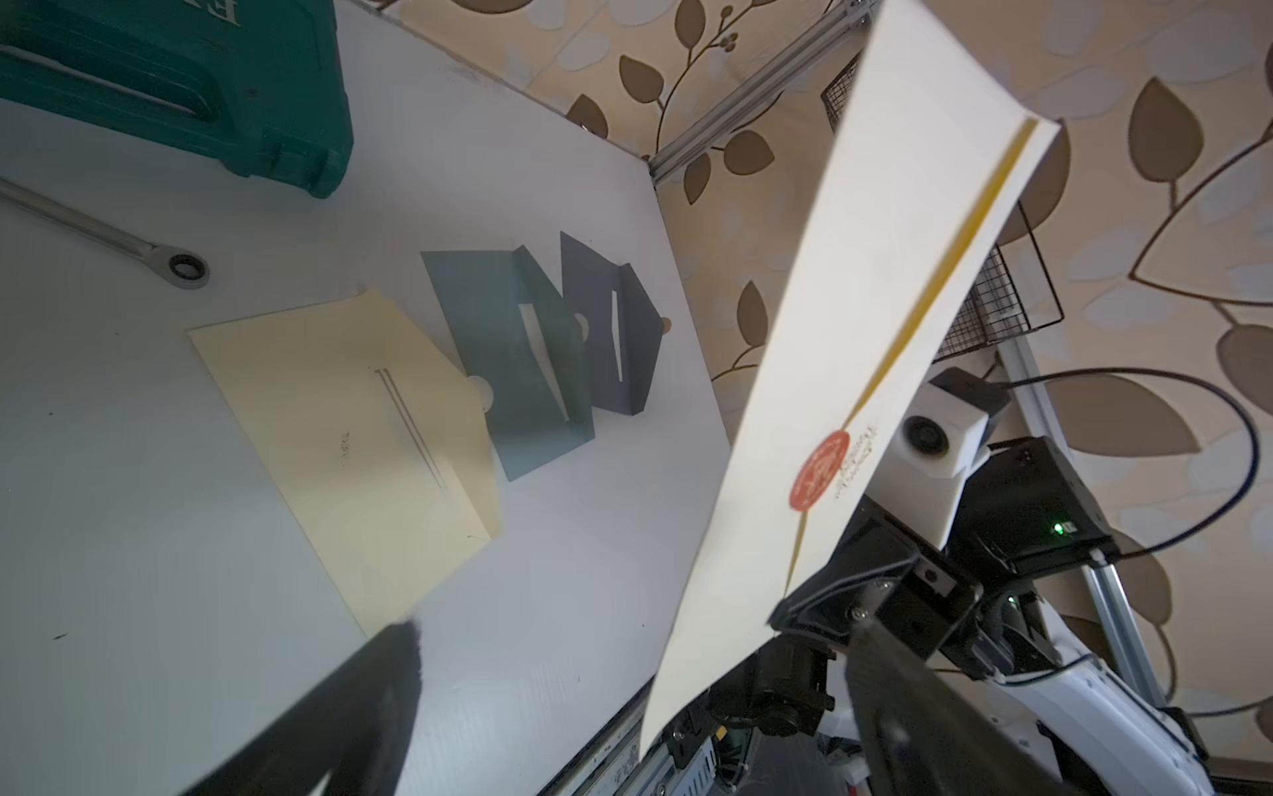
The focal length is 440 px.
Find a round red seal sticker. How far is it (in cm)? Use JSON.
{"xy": [819, 468], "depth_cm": 14.8}
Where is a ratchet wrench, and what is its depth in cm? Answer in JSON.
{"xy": [170, 261], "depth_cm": 27.2}
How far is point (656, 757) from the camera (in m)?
0.45
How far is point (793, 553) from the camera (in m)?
0.18
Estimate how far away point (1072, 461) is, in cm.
55.4
